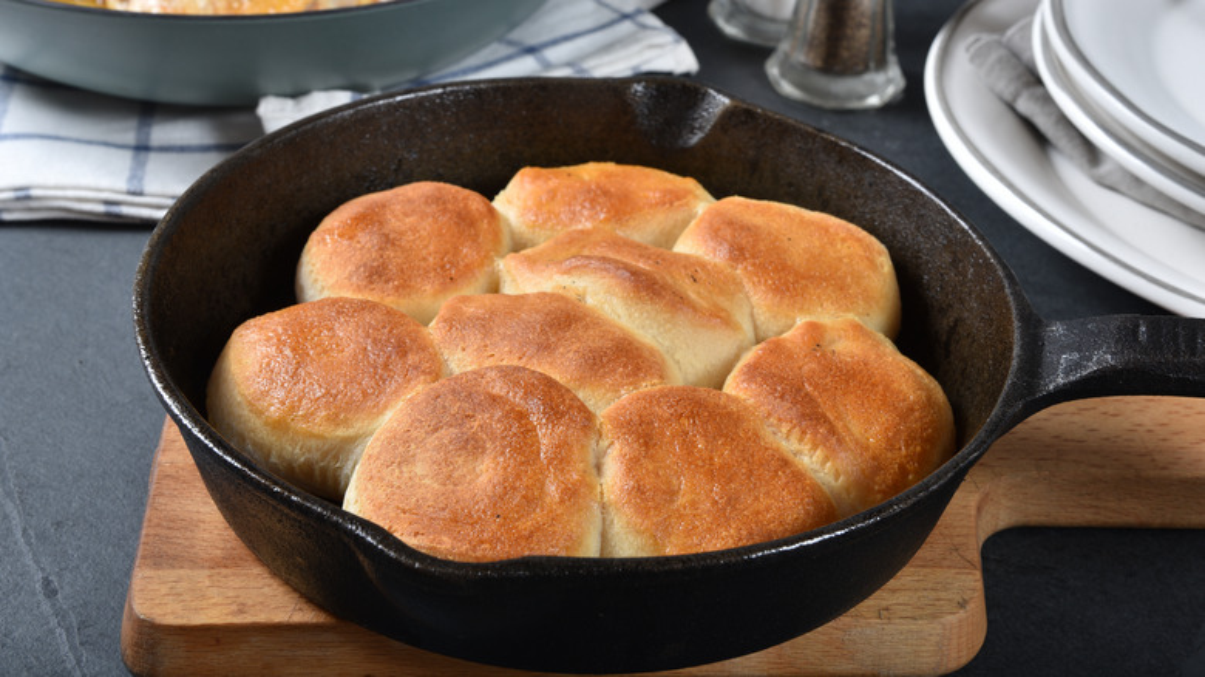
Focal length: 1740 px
Prompt: The baked biscuit at (x=485, y=469) — how wide is it in reality? Measure in centimeters. No need to be exact.
Response: 6 cm.

Prompt: From this vantage point, how far off is the baked biscuit at (x=485, y=469)? Measure in centimeters. No need to be exact.
Response: 46 cm.

